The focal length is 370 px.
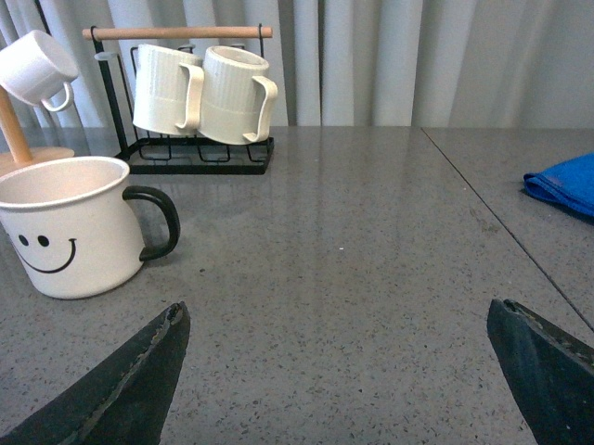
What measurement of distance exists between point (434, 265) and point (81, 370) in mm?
276

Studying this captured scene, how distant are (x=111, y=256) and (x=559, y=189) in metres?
0.452

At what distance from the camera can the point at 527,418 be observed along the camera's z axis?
8.6 cm

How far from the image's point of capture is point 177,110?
449 mm

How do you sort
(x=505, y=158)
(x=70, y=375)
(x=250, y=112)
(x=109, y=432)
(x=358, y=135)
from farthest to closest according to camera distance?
(x=358, y=135) > (x=505, y=158) > (x=250, y=112) > (x=70, y=375) > (x=109, y=432)

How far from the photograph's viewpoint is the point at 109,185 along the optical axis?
0.262 metres

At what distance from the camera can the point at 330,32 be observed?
2.125ft

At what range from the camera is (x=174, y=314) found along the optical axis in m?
0.094

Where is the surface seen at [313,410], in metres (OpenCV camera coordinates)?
(0.009, 0.103, 0.206)

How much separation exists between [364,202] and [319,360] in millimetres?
232

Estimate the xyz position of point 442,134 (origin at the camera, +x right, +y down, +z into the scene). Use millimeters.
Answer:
(261, -166, 664)

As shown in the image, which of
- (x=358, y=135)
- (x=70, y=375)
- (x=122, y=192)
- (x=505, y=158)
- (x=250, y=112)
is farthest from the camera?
(x=358, y=135)

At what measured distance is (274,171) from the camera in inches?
20.53

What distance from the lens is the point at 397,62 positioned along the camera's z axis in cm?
65.8

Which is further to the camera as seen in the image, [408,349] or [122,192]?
[122,192]

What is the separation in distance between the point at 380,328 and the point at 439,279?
0.080m

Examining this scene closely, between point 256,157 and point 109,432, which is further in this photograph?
point 256,157

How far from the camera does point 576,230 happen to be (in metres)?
0.368

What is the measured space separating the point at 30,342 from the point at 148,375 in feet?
0.762

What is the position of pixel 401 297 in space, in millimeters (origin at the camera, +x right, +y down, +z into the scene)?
(80, 54, 286)

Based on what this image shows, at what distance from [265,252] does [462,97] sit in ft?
1.858

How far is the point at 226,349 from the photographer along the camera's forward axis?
24.2 cm
